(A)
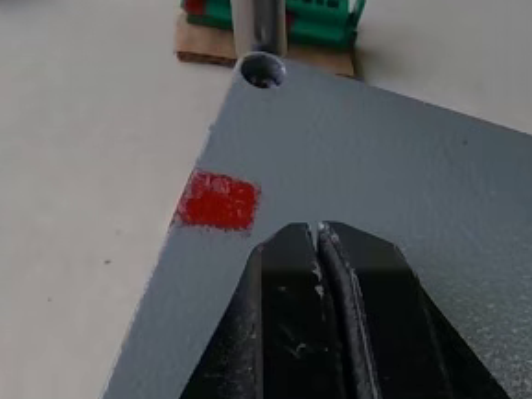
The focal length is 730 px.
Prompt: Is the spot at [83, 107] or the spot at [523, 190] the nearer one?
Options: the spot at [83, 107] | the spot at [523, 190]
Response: the spot at [523, 190]

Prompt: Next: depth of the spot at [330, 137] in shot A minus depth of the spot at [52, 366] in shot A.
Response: -2.7 cm

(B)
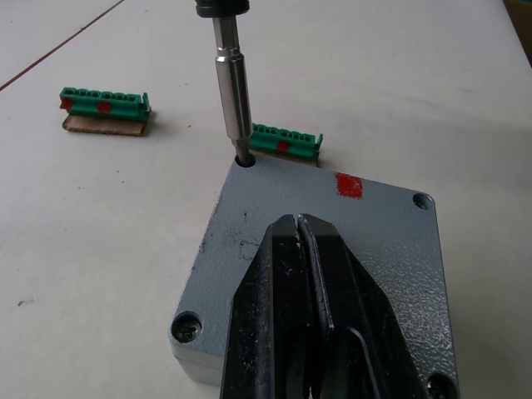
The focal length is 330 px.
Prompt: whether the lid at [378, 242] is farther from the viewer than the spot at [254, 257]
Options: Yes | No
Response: Yes

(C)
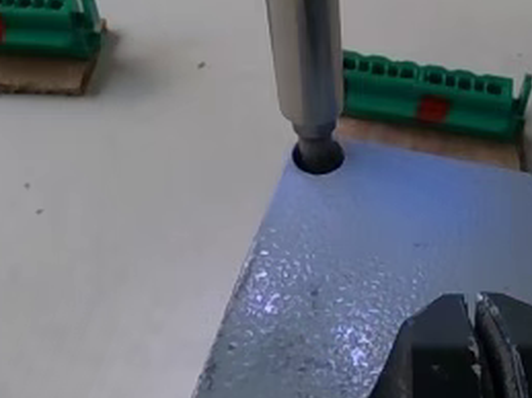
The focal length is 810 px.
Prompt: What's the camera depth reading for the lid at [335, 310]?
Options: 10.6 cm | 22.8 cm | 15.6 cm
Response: 10.6 cm

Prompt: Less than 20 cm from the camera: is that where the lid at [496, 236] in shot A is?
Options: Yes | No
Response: Yes

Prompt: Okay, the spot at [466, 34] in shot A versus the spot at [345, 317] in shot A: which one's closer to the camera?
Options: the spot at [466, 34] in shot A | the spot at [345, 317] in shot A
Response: the spot at [345, 317] in shot A

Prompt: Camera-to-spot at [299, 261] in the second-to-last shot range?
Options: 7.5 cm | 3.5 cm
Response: 7.5 cm

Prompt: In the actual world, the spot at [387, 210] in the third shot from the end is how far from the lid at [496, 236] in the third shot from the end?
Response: 1.7 cm

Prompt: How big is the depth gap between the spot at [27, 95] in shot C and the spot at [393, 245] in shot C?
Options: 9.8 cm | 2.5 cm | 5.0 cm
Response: 9.8 cm

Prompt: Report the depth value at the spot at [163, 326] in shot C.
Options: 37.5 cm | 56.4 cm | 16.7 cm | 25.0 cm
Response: 16.7 cm

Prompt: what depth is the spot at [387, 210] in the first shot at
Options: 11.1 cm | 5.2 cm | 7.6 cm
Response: 11.1 cm

